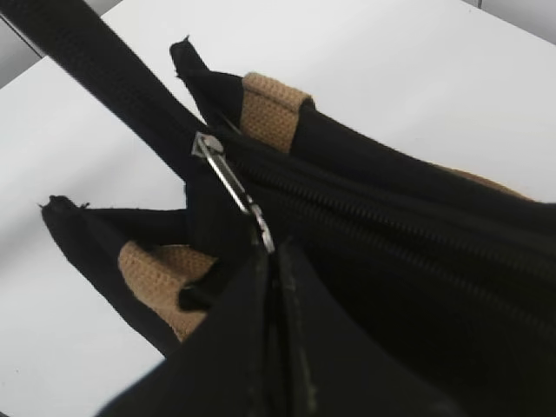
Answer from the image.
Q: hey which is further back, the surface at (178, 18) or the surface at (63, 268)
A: the surface at (178, 18)
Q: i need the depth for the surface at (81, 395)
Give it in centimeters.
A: 34.6 centimetres
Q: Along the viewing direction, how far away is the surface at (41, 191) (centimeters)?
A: 46.9 centimetres
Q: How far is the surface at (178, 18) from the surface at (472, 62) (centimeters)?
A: 34.2 centimetres
